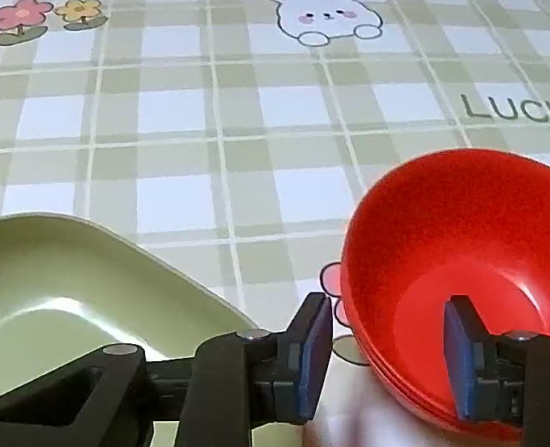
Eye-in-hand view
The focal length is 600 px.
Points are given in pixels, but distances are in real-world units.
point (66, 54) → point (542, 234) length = 268 millimetres
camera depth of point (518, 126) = 314 millimetres
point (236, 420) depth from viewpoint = 78 millimetres
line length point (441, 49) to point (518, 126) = 75 millimetres
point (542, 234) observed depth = 211 millimetres
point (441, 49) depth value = 355 millimetres
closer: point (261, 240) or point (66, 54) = Point (261, 240)
